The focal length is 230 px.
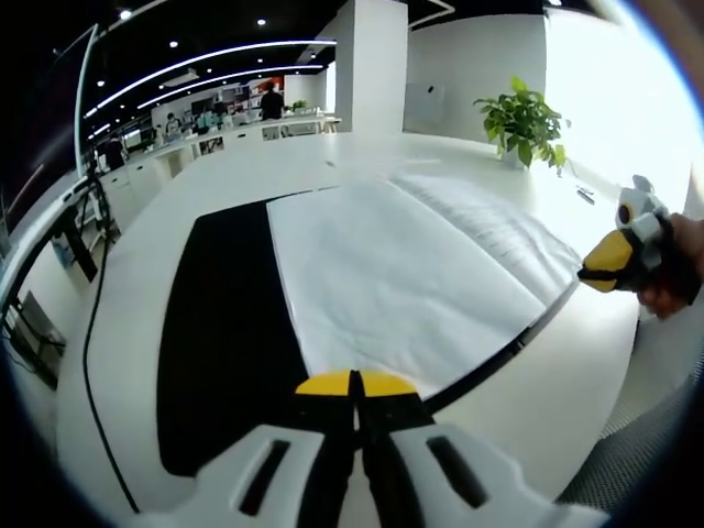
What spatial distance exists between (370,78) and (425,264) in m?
2.91

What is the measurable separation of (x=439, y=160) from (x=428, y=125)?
295.9cm

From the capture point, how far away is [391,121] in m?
2.55

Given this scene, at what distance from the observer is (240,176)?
42.6 centimetres

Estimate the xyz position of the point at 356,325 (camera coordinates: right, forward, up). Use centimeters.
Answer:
(0.1, 14.7, -3.9)

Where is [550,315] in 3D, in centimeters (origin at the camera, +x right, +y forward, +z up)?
(17.6, 14.9, -4.6)

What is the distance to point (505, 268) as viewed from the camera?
0.597 feet

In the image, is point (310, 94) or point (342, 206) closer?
point (342, 206)

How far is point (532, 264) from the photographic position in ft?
0.61

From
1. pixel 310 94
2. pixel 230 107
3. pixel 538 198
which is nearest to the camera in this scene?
pixel 538 198

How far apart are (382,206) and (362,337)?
0.596ft

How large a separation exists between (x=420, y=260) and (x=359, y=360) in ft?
0.35

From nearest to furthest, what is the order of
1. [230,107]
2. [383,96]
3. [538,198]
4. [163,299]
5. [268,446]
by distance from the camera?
[268,446], [163,299], [538,198], [383,96], [230,107]

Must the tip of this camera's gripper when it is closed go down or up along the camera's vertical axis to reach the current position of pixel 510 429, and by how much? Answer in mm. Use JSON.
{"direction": "down", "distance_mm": 38}

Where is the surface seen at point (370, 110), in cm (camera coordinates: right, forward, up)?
(18.6, 236.2, 186.3)

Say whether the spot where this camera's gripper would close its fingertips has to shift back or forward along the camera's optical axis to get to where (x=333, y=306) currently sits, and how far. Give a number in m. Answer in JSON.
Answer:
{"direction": "forward", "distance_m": 0.044}

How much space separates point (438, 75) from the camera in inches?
89.98

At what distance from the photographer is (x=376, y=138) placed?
813 millimetres

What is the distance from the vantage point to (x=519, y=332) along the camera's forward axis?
13.2 cm

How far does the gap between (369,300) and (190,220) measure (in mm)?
288

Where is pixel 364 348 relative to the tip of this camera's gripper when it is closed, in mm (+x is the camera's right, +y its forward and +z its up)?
(2, 18, 8)

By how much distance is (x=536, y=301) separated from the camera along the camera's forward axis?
149mm

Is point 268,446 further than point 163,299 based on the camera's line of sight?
No

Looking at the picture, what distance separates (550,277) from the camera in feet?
0.56

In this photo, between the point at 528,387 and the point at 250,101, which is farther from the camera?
the point at 250,101

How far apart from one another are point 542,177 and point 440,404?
95.7 cm

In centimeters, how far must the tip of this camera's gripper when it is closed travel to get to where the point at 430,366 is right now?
4.2
